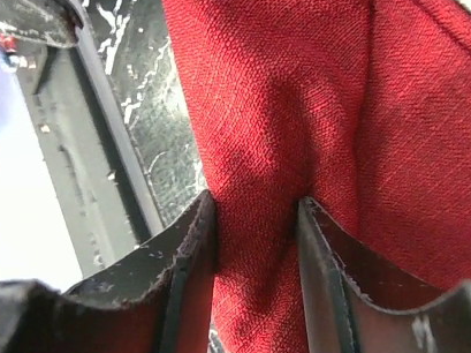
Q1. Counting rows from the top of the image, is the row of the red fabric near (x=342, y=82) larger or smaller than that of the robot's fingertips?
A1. Smaller.

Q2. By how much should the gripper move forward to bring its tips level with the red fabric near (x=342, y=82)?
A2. 0.015 m.

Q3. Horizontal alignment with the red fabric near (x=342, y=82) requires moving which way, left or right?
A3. Right.

